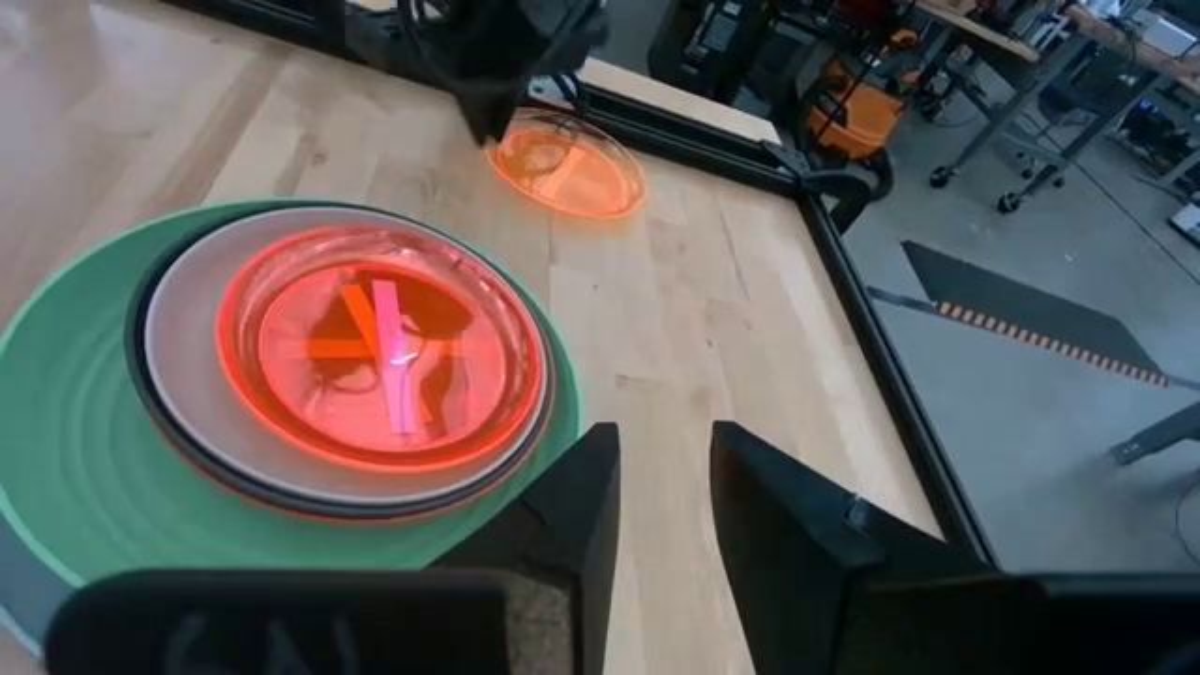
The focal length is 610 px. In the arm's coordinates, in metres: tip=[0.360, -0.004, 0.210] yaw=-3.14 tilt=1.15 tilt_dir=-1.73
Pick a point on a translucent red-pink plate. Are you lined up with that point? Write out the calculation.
Translucent red-pink plate: pixel (385, 357)
Going straight down, the gripper lands: below the picture
Gap right in the picture ≈ -0.067 m
Gap up in the picture ≈ 0.145 m
Picture right, in the arm's axes = (cos(yaw), sin(yaw)) = (cos(-3.14), sin(-3.14)) = (-1.000, -0.002)
Picture up, in the arm's axes = (-sin(yaw), cos(yaw)) = (0.002, -1.000)
Move = gap right × picture right + gap up × picture up = -0.067 × (-1.000, -0.002) + 0.145 × (0.002, -1.000) = (0.067, -0.145) m
Target = tip + move = (0.360, -0.004) + (0.067, -0.145) = (0.427, -0.149) m
Distance to move = √(0.067² + (-0.145)²) = 0.160 m
Lined up (within 0.02 m)? 0.160 ≥ 0.02, so no
